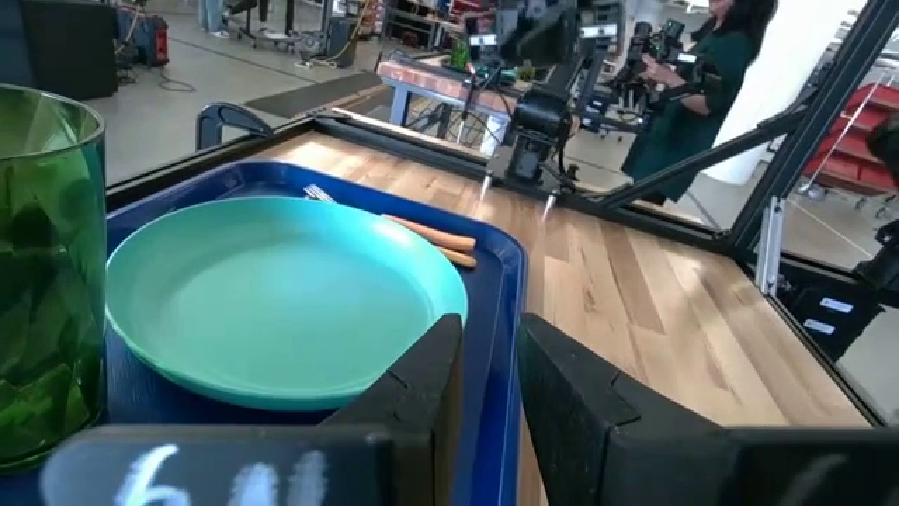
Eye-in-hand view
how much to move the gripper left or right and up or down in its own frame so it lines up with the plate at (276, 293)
Left by 5.9 inches, down by 3.7 inches.
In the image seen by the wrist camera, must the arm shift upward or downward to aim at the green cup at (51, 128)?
Up.
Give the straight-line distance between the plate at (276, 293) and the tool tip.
11.5 inches.
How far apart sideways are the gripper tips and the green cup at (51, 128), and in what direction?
Left by 7.3 inches.
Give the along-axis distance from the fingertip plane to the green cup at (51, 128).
4.2 inches.
